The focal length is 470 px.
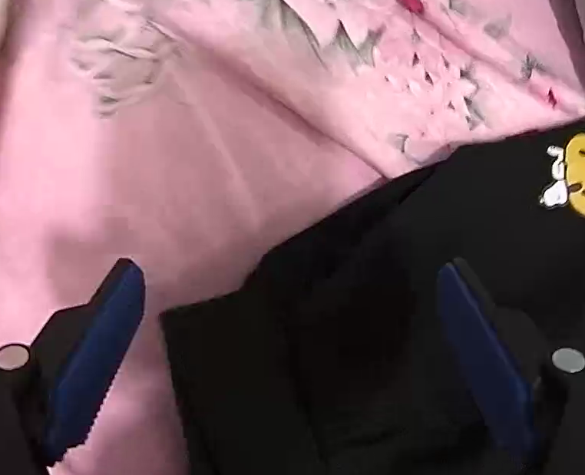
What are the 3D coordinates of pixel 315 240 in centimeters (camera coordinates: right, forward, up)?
(0.9, 18.3, -0.1)

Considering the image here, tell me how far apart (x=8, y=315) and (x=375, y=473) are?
15.8cm

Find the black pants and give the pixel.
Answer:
(560, 334)

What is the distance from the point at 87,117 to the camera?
0.19 metres

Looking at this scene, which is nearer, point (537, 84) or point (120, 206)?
point (120, 206)

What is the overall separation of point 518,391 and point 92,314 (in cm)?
8.5

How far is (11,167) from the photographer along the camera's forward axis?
0.18 meters

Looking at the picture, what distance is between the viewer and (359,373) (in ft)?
0.55

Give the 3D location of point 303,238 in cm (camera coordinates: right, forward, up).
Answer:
(0.4, 18.6, 0.0)

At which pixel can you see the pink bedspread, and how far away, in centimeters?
[196,143], 19.6 centimeters

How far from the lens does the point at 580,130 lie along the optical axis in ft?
0.67

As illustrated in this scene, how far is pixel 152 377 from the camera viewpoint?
0.589ft

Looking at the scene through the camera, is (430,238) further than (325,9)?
No

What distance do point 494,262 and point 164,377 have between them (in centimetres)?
13.7

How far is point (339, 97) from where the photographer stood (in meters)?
0.21

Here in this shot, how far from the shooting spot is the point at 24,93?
0.19 m

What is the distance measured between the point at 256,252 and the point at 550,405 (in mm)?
137

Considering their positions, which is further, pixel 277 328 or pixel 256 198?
pixel 256 198

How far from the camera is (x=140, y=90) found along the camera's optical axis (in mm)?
195
